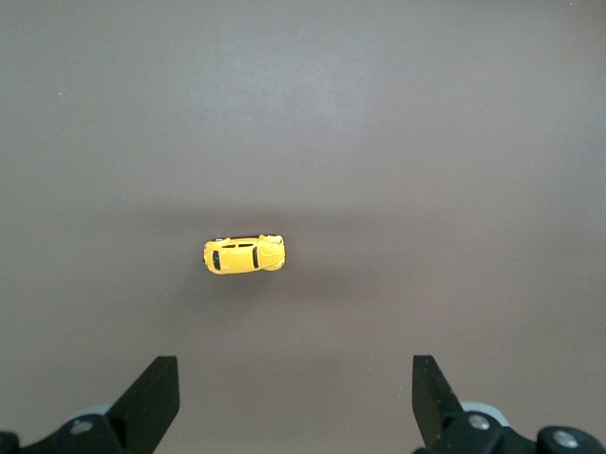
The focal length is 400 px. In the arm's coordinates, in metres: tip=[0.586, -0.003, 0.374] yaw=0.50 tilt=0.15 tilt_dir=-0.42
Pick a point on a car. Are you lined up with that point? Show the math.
Car: at (244, 253)
Spot straight below the gripper: (288, 201)
Offset right in the picture: about -0.058 m
Offset up in the picture: about -0.058 m
Picture right, in the arm's axes = (cos(yaw), sin(yaw)) = (cos(0.50), sin(0.50)) = (0.878, 0.479)
Picture up, in the arm's axes = (-sin(yaw), cos(yaw)) = (-0.479, 0.878)
Move = offset right * picture right + offset up * picture up = -0.058 * (0.878, 0.479) + (-0.058) * (-0.479, 0.878) = (-0.023, -0.079) m
New position = tip + move = (0.586, -0.003) + (-0.023, -0.079) = (0.563, -0.082) m
Length of the move = sqrt((-0.023)^2 + (-0.079)^2) = 0.082 m
Lined up (within 0.02 m)? 0.082 >= 0.02, so no
